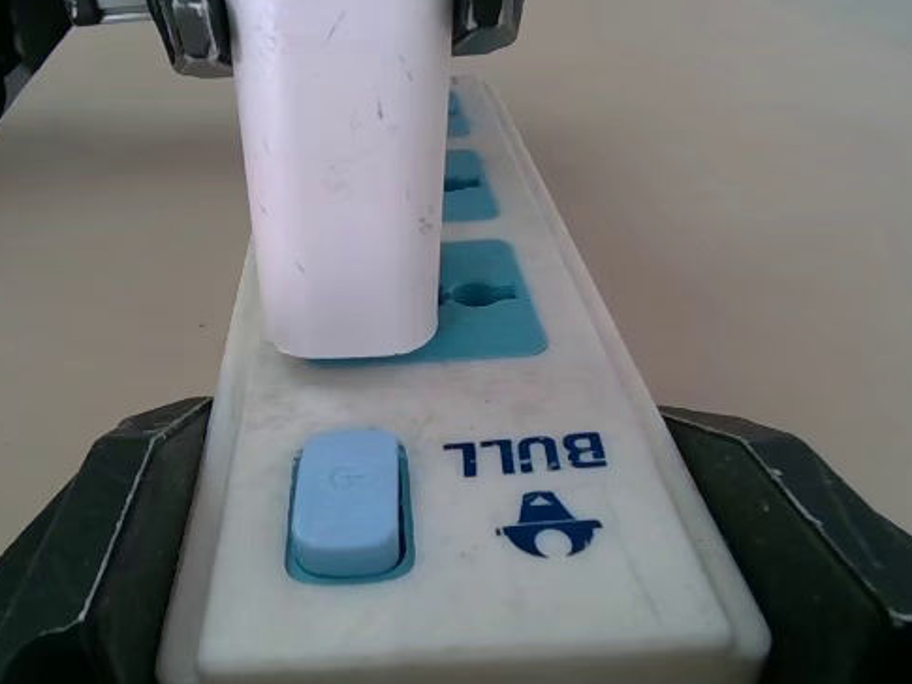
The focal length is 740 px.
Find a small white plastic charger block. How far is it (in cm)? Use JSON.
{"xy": [339, 130], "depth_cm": 7.4}
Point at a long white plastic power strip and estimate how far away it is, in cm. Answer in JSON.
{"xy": [512, 468], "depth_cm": 7.9}
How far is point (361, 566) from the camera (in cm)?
7.0
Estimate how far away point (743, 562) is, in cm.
7.1
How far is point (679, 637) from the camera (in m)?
0.064
